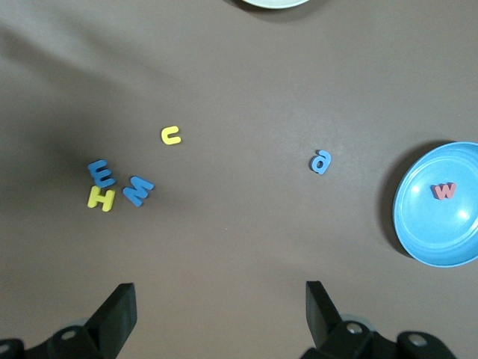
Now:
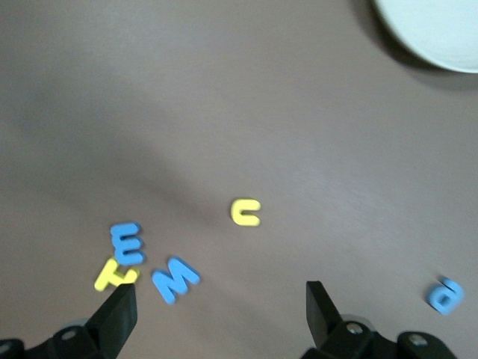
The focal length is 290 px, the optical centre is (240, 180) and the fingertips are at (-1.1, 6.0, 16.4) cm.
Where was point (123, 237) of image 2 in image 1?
[98, 170]
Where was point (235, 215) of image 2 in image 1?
[165, 138]
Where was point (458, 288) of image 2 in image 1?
[327, 154]
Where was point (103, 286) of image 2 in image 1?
[94, 205]
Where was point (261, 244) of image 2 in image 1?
[187, 154]
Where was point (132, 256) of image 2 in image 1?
[107, 181]
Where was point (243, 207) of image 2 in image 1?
[168, 132]
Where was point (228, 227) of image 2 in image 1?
[162, 148]
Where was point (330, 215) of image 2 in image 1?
[228, 125]
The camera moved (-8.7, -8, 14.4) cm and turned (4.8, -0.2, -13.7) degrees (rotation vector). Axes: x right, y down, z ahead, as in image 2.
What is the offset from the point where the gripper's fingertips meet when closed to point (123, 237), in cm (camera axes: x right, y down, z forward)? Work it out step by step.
Match in image 1: (98, 170)
Lens distortion: small
Without the rotation = (98, 170) rotated by (-4.8, 0.2, 13.7) degrees = (103, 161)
Parallax in y = 161 - 237 = -76 px
Pixels from centre = 161 - 180 = -19 px
Depth = (focal length × move down - pixels from centre × move ahead) / parallax = (290 × (-8) - (-19) × 14.4) / (-76) = (-2320 - (-273.6)) / (-76) = -2046.4 / (-76) = 26.9 cm
Right of the camera = (x - centre x) × depth / focal length = (123 - 240) × 26.9 / 290 = -10.9 cm
Down from the camera = (y - centre y) × depth / focal length = (237 - 180) × 26.9 / 290 = 5.3 cm
From the fingertips = (right, down, depth) - fingertips = (-10.9, 5.3, 26.9) - (-1.1, 6.0, 16.4) = (-9.8, -0.7, 10.5) cm
Between the fingers? no
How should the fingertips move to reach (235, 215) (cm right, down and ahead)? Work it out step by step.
Match in image 1: (165, 138)
Lens distortion: small
Without the rotation = (165, 138) rotated by (-4.8, 0.2, 13.7) degrees = (176, 146)
Parallax in y = 146 - 215 = -69 px
Pixels from centre = 146 - 180 = -34 px
Depth = (focal length × move down - pixels from centre × move ahead) / parallax = (290 × (-8) - (-34) × 14.4) / (-69) = (-2320 - (-489.6)) / (-69) = -1830.4 / (-69) = 26.5 cm
Right of the camera = (x - centre x) × depth / focal length = (235 - 240) × 26.5 / 290 = -0.5 cm
Down from the camera = (y - centre y) × depth / focal length = (215 - 180) × 26.5 / 290 = 3.2 cm
From the fingertips = (right, down, depth) - fingertips = (-0.5, 3.2, 26.5) - (-1.1, 6.0, 16.4) = (0.6, -2.8, 10.1) cm
Between the fingers? no
